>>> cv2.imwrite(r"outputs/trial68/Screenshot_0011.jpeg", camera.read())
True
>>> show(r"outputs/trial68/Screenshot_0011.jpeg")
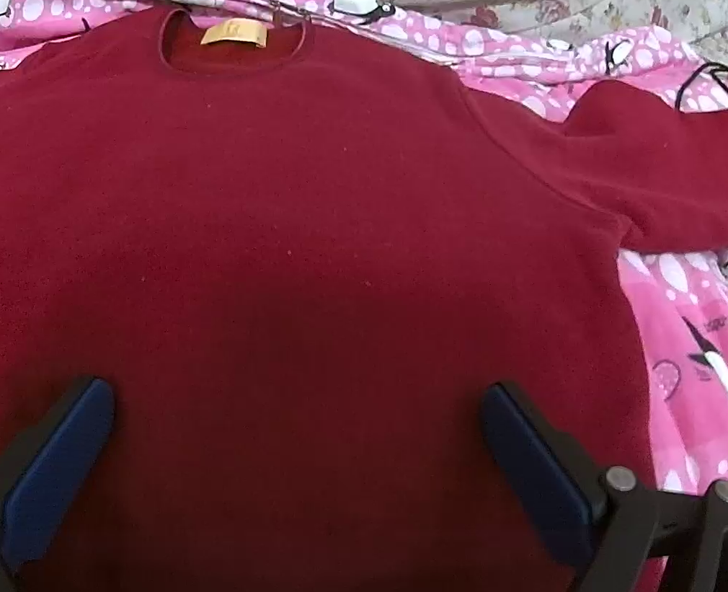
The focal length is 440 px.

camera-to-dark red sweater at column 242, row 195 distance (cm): 14.7
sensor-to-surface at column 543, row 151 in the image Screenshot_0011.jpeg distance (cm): 19.9
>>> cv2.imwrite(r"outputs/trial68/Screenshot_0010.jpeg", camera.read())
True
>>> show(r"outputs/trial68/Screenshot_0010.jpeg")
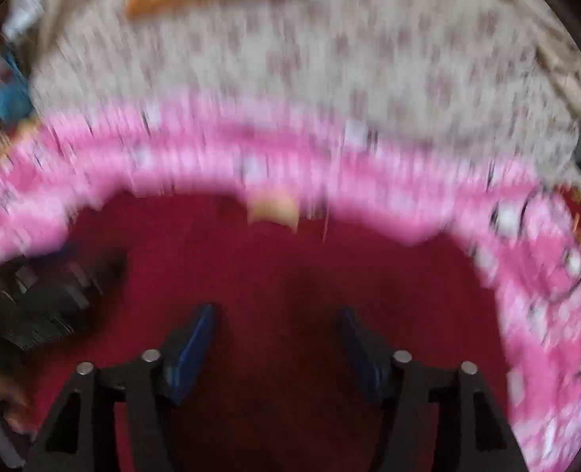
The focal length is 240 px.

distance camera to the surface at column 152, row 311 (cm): 12.6
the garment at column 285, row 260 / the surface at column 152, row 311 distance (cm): 9.8
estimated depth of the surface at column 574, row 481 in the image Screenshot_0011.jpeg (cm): 7.3
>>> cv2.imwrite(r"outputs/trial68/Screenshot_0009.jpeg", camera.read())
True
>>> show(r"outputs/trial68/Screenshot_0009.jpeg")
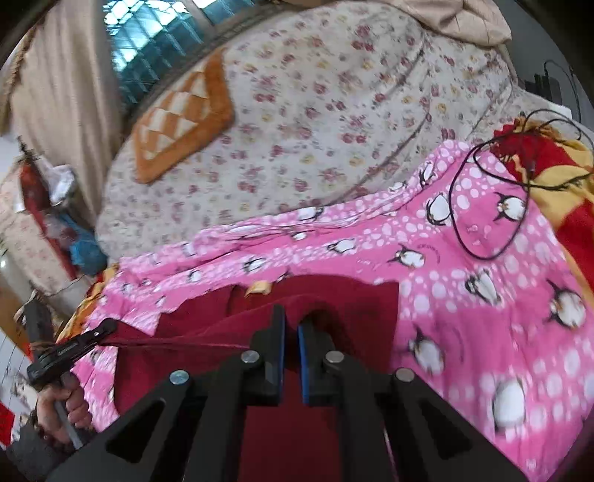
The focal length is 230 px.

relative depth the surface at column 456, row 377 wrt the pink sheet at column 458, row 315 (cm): -4.0
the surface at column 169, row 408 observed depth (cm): 4.9
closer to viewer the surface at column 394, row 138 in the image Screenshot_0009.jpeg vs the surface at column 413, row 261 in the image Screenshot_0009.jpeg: surface at column 413, row 261 in the image Screenshot_0009.jpeg
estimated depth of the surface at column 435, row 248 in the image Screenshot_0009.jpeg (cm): 25.5
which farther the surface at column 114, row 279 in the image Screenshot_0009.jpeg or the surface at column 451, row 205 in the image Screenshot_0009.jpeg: surface at column 114, row 279 in the image Screenshot_0009.jpeg
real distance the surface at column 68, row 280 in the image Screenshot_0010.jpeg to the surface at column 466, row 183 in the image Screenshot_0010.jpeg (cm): 43.7
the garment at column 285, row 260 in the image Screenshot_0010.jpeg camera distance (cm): 17.2
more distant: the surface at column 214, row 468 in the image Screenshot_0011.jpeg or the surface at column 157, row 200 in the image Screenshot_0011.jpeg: surface at column 157, row 200 in the image Screenshot_0011.jpeg
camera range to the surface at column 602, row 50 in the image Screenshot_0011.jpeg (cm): 30.4
